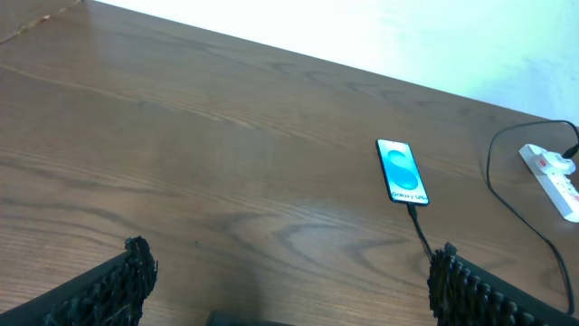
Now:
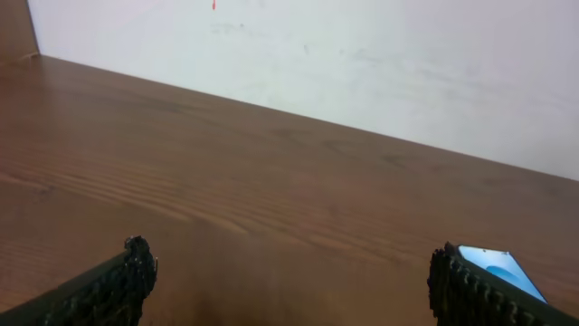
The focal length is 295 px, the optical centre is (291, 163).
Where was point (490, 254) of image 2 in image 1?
[396, 144]
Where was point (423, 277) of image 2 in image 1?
[351, 153]
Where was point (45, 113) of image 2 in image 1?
[115, 52]
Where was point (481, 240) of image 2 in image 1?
[395, 137]
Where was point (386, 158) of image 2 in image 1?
[348, 84]
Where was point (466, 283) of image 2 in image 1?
on the gripper
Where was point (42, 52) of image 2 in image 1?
out of view
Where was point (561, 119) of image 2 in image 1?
[480, 56]
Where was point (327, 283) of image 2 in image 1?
[297, 153]
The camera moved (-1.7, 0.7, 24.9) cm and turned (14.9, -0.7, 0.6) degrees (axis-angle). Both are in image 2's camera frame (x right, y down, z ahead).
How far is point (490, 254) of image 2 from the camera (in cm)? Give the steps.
Match in image 1: (396, 144)
Lens distortion: small
Without the rotation = (396, 144) rotated by (-14.9, 0.7, -0.6) degrees = (402, 220)
Shift in x = 402 - 490 = -88 px
Pixels from centre = 402 - 291 = 111 px
Depth = (focal length * move right - pixels from centre * move ahead) / shift = (295 * (-1.7) - 111 * 24.9) / (-88) = (-501.5 - 2763.9) / (-88) = -3265.4 / (-88) = 37.1 cm
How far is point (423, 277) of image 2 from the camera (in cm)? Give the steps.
Match in image 1: (351, 153)
Lens distortion: small
Without the rotation = (351, 153) rotated by (-14.9, 0.7, -0.6) degrees = (357, 230)
Shift in x = 357 - 423 = -66 px
Pixels from centre = 357 - 291 = 66 px
Depth = (focal length * move right - pixels from centre * move ahead) / shift = (295 * (-1.7) - 66 * 24.9) / (-66) = (-501.5 - 1643.4) / (-66) = -2144.9 / (-66) = 32.5 cm
